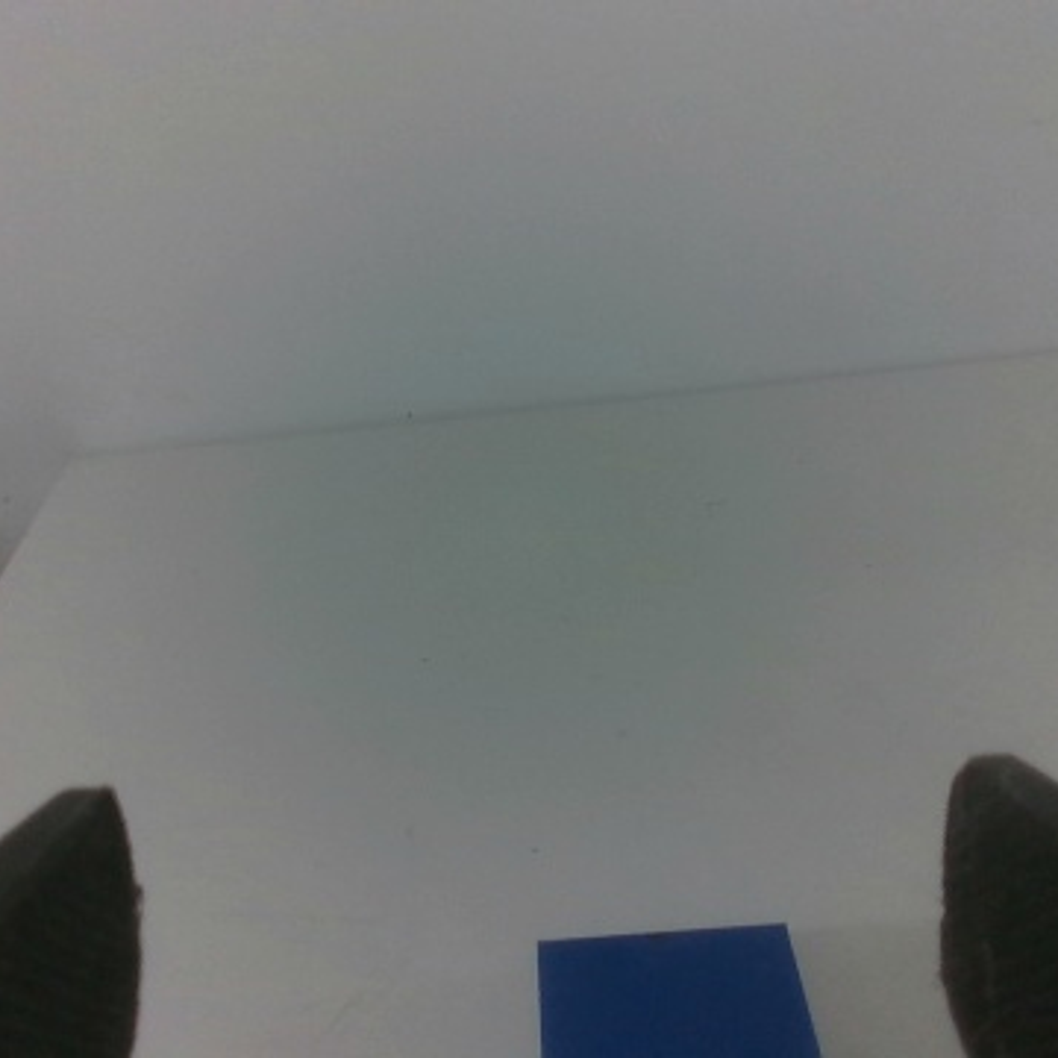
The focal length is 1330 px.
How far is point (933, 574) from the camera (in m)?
0.471
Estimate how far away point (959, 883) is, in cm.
11.5
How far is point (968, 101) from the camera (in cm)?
56.0
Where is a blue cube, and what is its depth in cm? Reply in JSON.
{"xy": [677, 988], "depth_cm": 25.7}
